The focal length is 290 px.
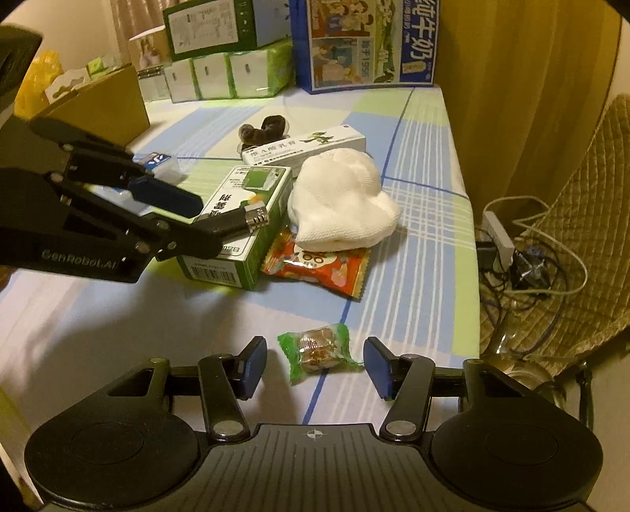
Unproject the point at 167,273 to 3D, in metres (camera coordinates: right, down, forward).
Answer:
(-0.116, 0.000, 0.218)

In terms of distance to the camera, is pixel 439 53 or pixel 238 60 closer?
pixel 238 60

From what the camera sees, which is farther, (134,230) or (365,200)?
(365,200)

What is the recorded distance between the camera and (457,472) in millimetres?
41

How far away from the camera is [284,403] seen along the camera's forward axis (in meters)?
0.154

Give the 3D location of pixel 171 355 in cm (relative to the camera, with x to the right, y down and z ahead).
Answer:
(-9.2, 5.4, 17.3)

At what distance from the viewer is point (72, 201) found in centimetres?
9.4

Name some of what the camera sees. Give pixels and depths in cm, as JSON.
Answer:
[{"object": "checked tablecloth", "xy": [429, 252], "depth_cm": 22.0}, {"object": "blue milk carton", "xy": [366, 43], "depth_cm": 40.3}, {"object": "green-wrapped candy", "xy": [317, 351], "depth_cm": 15.7}]

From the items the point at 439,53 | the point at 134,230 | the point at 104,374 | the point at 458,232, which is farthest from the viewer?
the point at 439,53

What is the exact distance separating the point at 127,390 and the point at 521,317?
0.696 meters

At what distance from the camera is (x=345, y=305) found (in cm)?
19.3

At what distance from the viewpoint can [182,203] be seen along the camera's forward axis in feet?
0.608

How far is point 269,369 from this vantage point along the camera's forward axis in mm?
167

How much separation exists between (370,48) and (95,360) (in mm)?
591

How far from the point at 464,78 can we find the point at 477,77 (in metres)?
0.031

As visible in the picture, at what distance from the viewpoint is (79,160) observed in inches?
4.86

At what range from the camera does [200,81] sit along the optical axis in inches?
18.08

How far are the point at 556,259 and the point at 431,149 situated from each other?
0.512m
